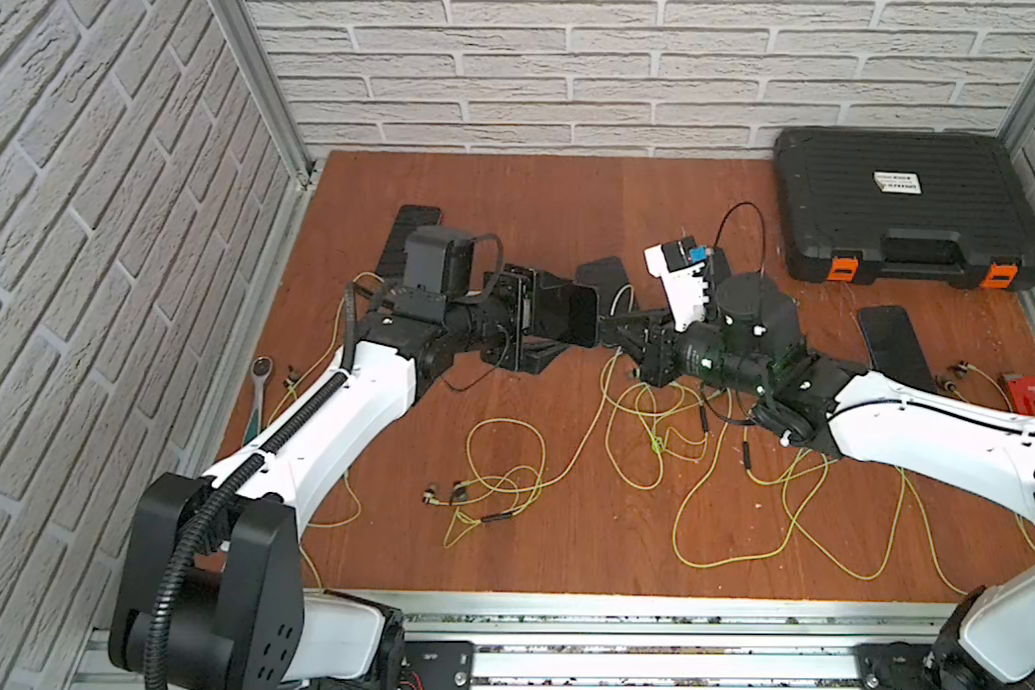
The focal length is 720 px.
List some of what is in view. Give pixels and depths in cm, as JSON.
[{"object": "black plastic tool case", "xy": [860, 206], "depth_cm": 110.1}]
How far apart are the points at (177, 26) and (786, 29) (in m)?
0.827
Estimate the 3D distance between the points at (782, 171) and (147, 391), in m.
0.930
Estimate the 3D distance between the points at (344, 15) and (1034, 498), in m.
1.011
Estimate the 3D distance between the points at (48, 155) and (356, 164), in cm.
55.6
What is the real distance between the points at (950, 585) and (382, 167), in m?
1.022
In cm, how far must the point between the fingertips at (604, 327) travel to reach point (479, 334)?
15.1
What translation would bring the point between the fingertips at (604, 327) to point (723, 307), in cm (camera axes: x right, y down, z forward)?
10.9, -3.7, -15.7
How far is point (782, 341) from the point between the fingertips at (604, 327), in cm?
22.9
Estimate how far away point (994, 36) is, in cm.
108.1
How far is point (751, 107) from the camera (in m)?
1.185
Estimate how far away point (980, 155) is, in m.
1.174
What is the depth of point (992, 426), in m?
0.520
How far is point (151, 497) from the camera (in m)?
0.436
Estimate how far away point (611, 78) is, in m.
1.140
